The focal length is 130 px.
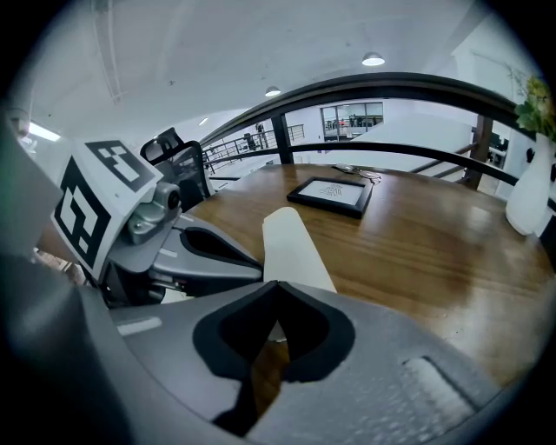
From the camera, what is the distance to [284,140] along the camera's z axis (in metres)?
0.563

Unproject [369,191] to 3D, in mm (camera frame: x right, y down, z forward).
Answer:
(175, -51, 218)

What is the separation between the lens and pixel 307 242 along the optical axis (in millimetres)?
153

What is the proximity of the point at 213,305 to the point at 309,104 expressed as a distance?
0.593 metres

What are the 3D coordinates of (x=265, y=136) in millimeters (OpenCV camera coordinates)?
(-527, -3480, 4989)

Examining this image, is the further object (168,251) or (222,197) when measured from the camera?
(222,197)

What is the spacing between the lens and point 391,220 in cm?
16.7

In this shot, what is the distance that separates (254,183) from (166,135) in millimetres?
815

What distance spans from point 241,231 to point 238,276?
0.135m

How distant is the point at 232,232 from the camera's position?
241 mm

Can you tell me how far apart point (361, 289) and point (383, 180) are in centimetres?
28.1

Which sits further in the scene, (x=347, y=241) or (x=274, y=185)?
(x=274, y=185)

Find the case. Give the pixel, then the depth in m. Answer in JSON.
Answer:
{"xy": [291, 244], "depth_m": 0.155}

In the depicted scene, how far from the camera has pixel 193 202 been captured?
82.3cm

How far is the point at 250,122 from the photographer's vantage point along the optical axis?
1.936ft

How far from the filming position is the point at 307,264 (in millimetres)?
136

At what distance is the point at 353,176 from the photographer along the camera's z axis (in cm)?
30.3

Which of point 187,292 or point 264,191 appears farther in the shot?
point 264,191
